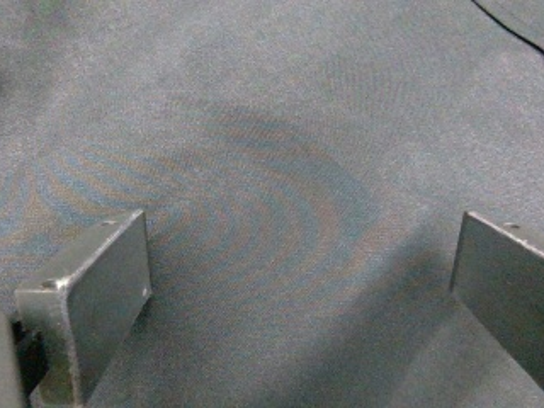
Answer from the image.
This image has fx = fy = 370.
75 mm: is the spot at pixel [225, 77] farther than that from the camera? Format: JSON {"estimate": true}
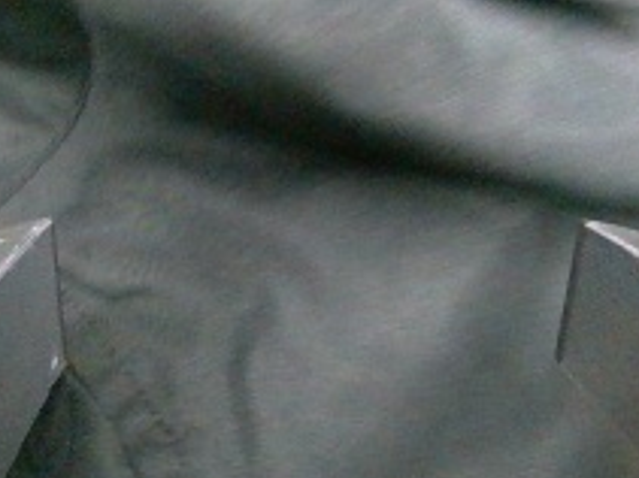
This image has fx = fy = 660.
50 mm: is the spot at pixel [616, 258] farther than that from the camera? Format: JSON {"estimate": true}
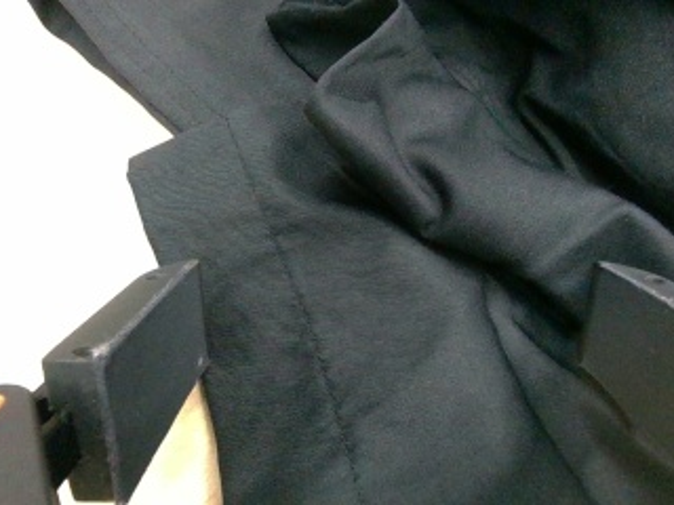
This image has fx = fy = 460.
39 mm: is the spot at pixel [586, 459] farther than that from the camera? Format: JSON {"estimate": true}
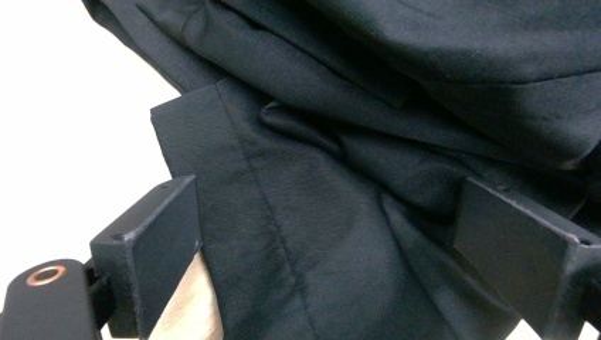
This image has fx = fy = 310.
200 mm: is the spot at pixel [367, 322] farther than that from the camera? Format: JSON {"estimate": false}
